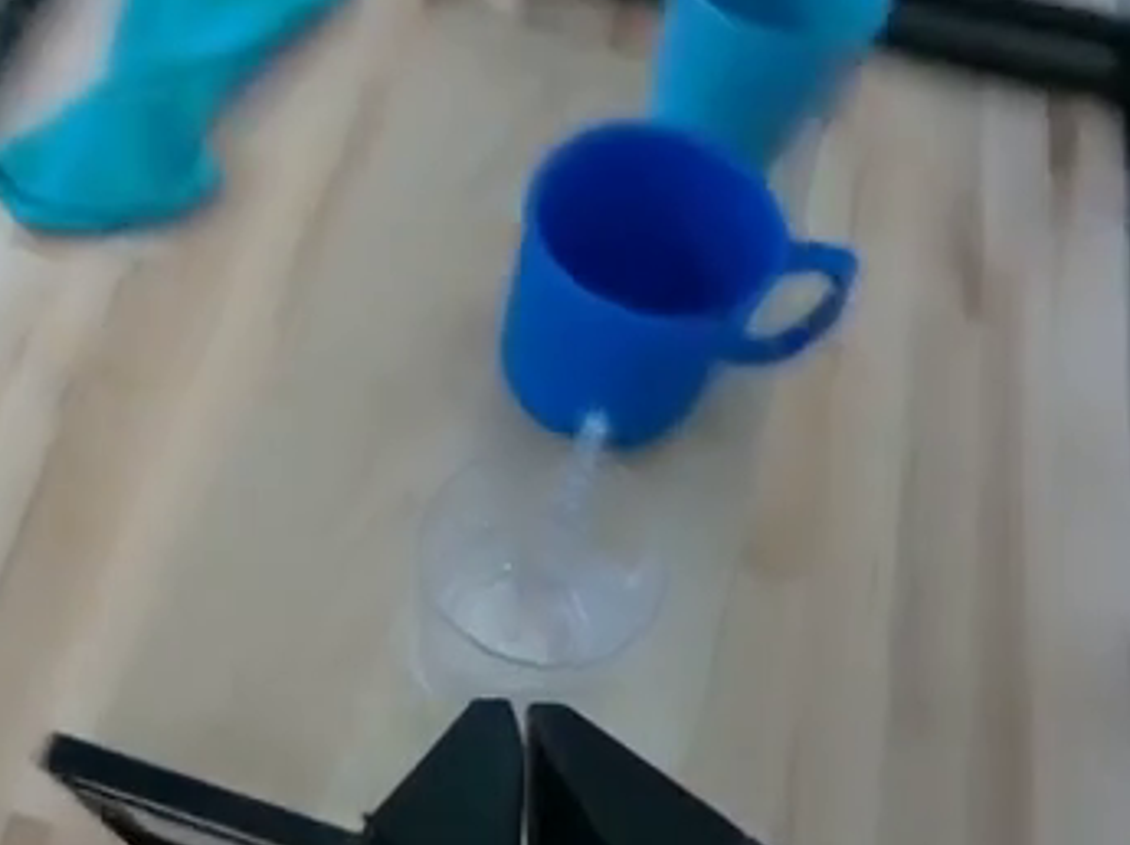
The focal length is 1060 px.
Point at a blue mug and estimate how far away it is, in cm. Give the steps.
Position in the image: (659, 250)
Edges: (541, 421), (747, 170)
Apparent size = sqrt((747 - 541)^2 + (421 - 170)^2) = 325 px
Physical size ≈ 11.0 cm
Depth = focal length * physical size / apparent size = 1060 * 11.0 / 325 = 35.9 cm
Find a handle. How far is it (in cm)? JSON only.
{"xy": [820, 257], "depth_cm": 36.0}
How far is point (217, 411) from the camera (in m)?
0.577
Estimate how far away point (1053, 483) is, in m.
0.601
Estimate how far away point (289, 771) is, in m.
0.359
